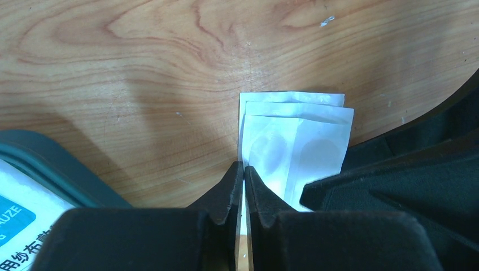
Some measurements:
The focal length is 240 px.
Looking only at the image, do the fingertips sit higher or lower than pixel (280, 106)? Lower.
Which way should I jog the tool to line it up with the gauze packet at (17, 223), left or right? Left.
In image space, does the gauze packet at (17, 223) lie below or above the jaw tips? Below.
